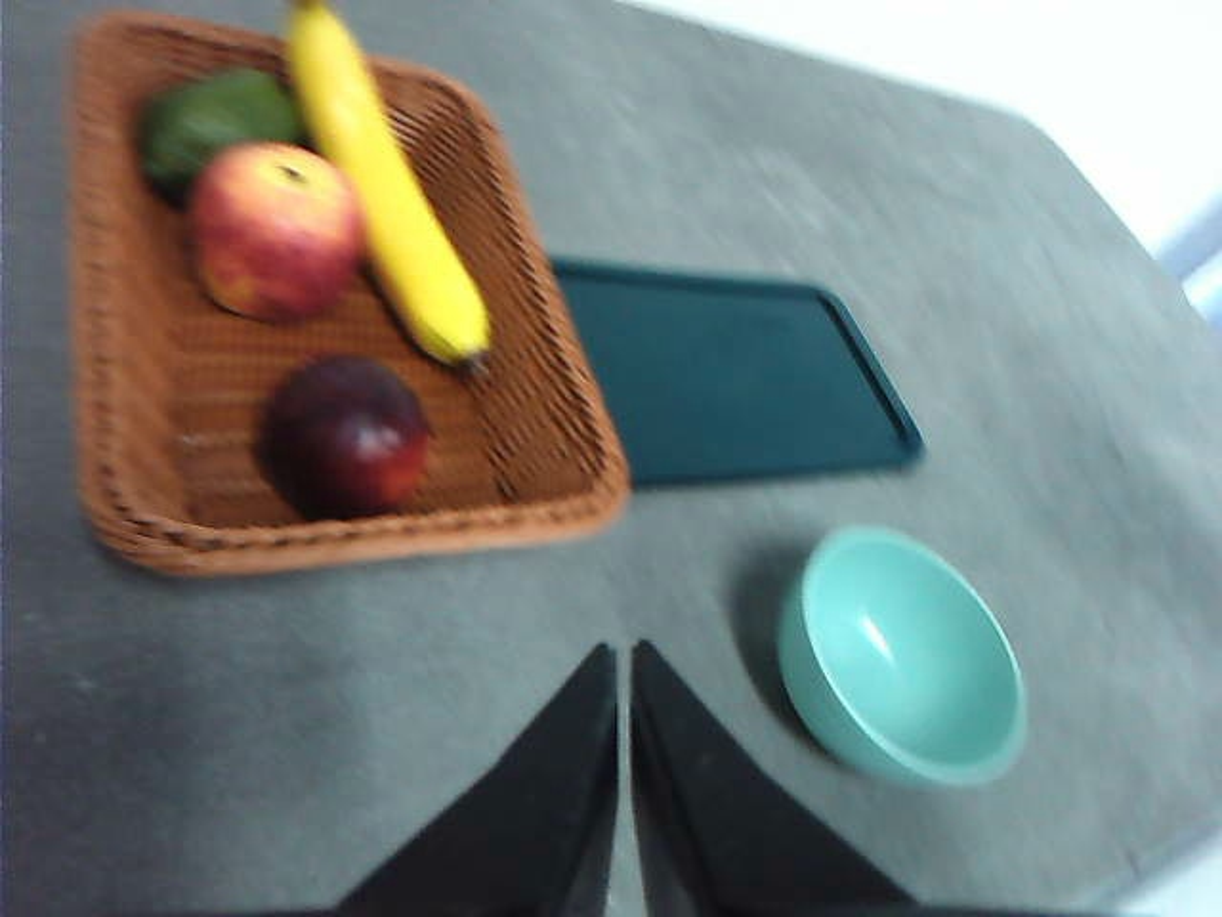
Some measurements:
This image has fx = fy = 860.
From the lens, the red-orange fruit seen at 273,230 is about 0.35 m away.
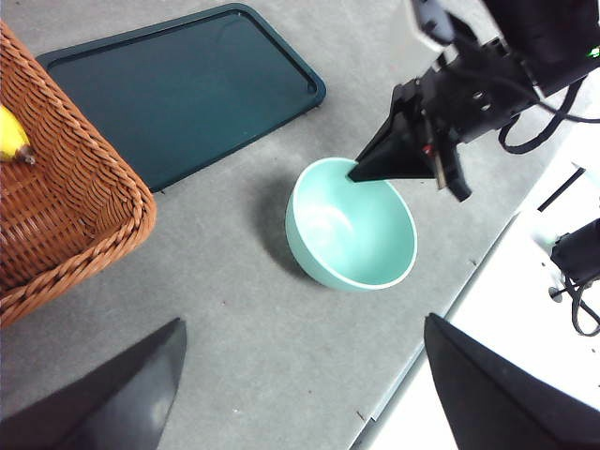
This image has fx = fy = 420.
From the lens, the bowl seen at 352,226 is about 0.41 m away.
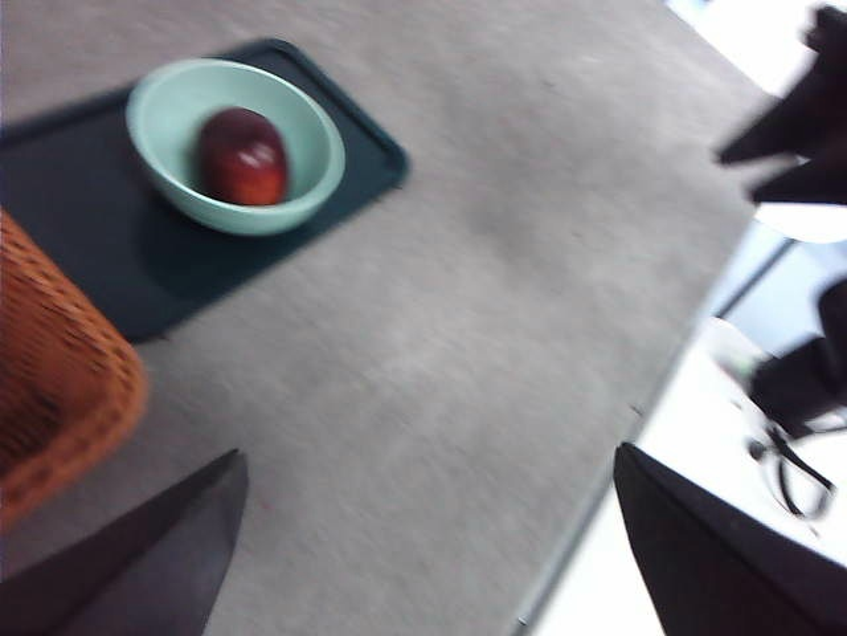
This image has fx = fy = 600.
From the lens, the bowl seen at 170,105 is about 0.38 m away.
